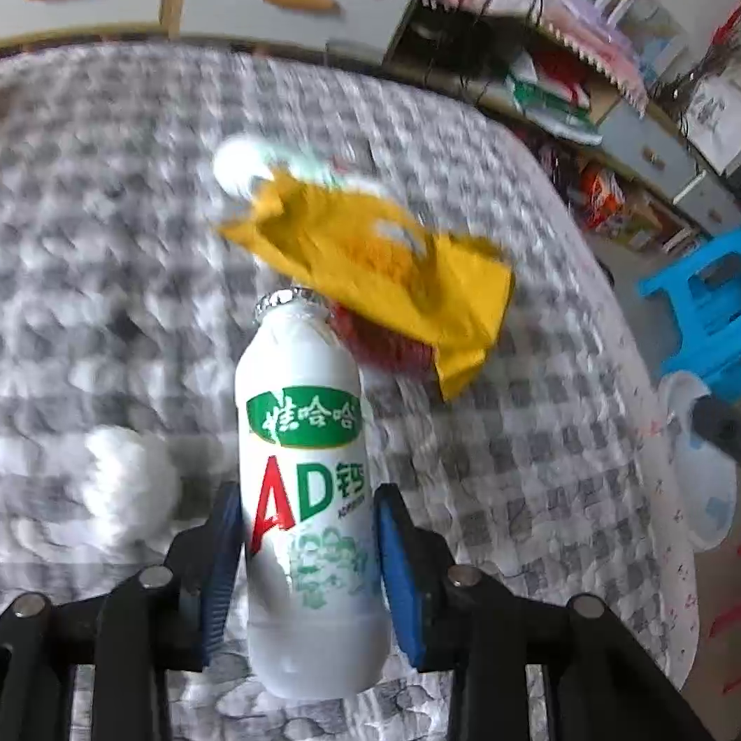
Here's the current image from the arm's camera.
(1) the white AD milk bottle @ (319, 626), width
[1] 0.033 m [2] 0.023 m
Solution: [1] 0.033 m
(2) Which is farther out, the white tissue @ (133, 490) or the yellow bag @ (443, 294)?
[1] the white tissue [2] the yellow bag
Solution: [2] the yellow bag
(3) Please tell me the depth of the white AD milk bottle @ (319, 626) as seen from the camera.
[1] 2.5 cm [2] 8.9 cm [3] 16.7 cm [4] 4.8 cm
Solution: [2] 8.9 cm
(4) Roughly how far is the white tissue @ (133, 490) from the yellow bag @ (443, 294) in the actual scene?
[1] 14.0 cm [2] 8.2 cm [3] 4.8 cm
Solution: [1] 14.0 cm
